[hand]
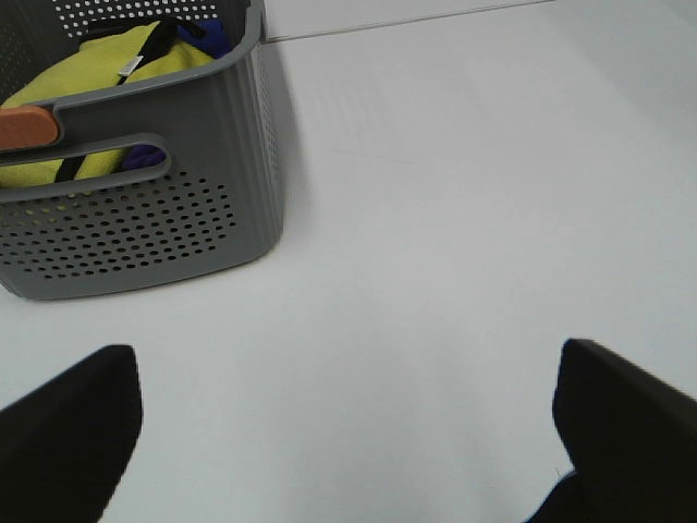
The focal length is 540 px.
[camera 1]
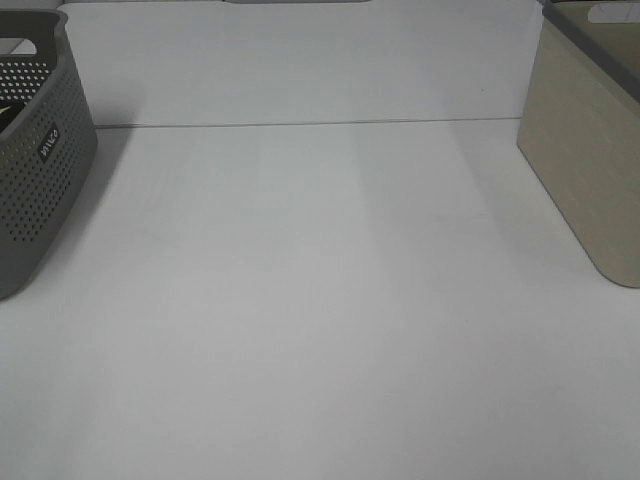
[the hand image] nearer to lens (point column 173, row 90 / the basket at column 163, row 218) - point column 173, row 90
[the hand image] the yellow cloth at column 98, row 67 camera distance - 484 mm
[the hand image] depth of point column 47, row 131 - 299 mm
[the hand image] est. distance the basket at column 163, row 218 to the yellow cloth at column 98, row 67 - 194 mm
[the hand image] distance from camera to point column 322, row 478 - 343 mm
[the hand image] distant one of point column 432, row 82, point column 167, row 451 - point column 432, row 82
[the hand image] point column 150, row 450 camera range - 359 mm
